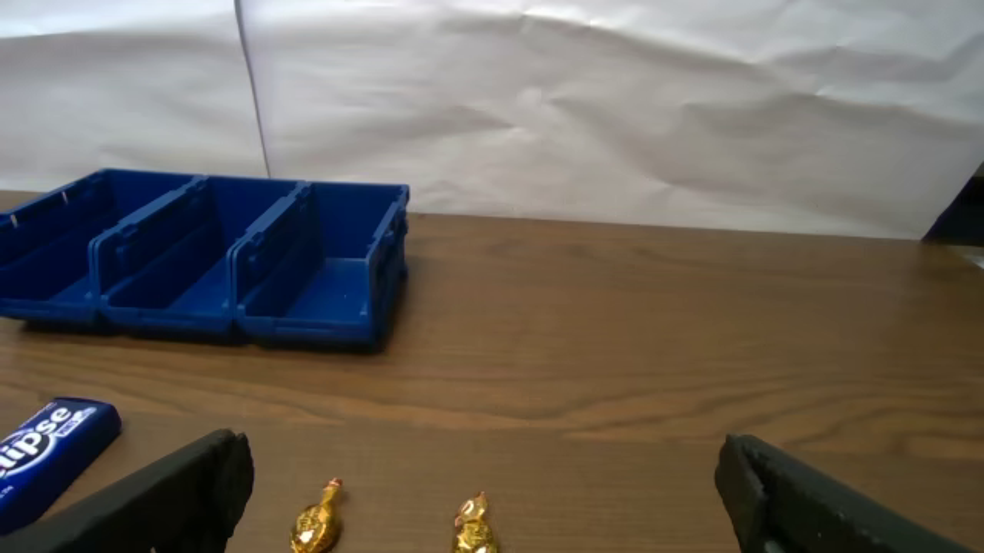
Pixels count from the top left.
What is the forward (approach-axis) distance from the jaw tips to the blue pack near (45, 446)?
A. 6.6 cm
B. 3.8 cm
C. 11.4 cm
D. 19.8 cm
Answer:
C
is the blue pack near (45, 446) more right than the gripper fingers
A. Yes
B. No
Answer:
B
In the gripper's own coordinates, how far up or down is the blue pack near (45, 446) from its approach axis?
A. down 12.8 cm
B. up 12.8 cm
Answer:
A
